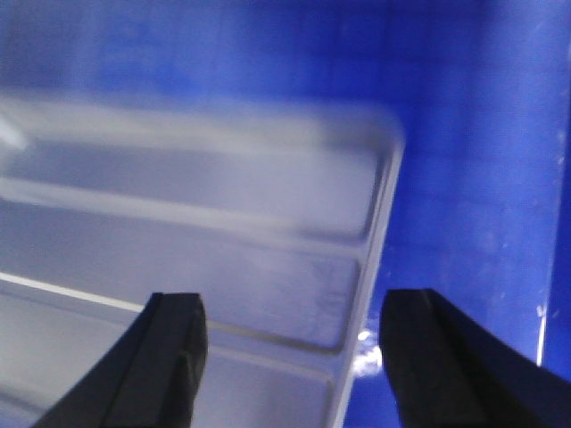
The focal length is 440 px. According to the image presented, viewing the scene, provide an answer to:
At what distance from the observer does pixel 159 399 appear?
7.0cm

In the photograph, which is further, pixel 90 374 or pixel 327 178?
pixel 327 178

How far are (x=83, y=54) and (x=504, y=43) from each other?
12.05 inches

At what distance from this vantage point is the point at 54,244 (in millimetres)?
285

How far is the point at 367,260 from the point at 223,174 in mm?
106

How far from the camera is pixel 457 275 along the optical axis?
255 mm

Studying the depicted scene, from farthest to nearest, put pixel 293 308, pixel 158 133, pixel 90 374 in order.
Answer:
pixel 158 133 → pixel 293 308 → pixel 90 374

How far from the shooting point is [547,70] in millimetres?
279

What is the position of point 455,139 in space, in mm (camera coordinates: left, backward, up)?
(-105, -273, 37)

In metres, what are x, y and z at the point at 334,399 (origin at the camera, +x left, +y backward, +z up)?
(-0.024, -0.221, -0.100)

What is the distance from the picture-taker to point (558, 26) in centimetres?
27.6

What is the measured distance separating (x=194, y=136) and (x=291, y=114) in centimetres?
6.6

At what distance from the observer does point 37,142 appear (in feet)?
1.062

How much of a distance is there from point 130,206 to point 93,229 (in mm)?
28

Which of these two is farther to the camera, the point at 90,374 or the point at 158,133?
the point at 158,133

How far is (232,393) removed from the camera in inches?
9.13

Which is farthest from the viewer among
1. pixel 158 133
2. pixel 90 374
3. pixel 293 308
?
pixel 158 133

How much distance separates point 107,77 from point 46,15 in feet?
0.290

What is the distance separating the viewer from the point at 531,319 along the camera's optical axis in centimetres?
24.7

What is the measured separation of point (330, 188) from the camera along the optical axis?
266 millimetres

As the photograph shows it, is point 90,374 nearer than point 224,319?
Yes

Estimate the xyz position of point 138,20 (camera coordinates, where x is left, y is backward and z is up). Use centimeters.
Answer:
(11.5, -34.7, 14.0)

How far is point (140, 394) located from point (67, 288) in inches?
9.10
